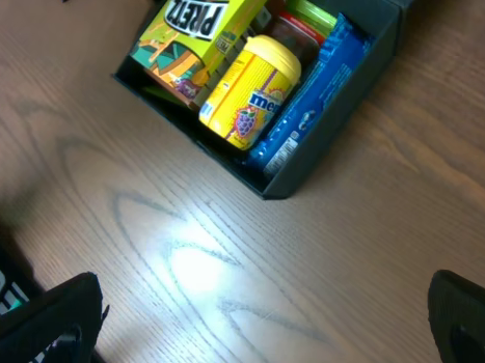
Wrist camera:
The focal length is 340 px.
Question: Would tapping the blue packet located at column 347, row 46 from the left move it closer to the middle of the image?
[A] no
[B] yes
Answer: [A]

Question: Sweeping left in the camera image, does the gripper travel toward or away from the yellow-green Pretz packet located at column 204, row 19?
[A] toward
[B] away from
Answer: [A]

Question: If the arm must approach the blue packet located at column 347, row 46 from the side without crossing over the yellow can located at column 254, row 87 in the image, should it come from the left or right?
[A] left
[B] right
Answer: [B]

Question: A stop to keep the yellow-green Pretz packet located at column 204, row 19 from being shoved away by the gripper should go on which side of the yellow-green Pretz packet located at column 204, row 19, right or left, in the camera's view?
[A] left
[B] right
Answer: [A]

